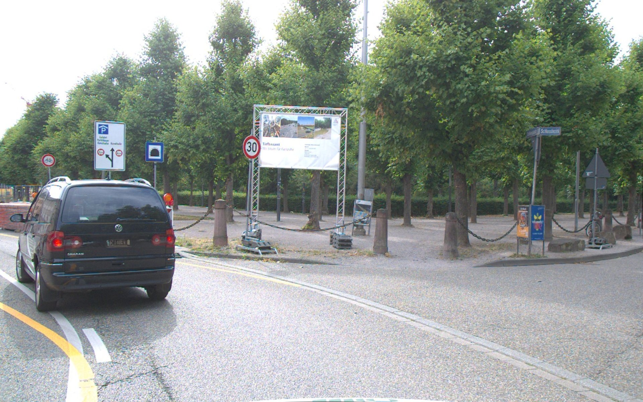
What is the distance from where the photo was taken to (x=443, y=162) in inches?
662

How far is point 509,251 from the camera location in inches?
614

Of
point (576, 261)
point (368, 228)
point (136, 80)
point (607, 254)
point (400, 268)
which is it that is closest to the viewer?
point (400, 268)

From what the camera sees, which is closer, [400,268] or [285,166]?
[400,268]

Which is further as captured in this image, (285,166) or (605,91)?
(605,91)

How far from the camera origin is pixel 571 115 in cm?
2081

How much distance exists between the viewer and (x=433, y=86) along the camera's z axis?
47.2ft

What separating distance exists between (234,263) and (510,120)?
8.60m

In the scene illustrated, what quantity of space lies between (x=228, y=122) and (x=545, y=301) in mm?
18973

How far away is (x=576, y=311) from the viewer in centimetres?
751

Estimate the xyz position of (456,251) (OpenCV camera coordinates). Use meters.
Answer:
(3.34, 1.32, 13.95)

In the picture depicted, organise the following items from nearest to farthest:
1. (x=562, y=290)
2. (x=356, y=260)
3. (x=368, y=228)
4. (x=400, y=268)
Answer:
(x=562, y=290) → (x=400, y=268) → (x=356, y=260) → (x=368, y=228)

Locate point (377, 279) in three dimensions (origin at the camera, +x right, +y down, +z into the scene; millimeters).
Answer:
(957, 1466, 10186)

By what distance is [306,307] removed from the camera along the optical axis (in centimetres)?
758

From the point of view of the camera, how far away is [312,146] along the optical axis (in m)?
15.9

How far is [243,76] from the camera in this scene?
2107cm

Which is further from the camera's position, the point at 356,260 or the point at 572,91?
the point at 572,91

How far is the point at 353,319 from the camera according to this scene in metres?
6.87

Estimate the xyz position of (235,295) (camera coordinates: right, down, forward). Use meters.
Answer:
(-1.43, 1.46, 8.46)

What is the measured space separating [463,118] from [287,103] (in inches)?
274

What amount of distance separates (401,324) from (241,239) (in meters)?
11.0

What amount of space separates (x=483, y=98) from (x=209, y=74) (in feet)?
48.9

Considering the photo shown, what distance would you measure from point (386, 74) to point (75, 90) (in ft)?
108
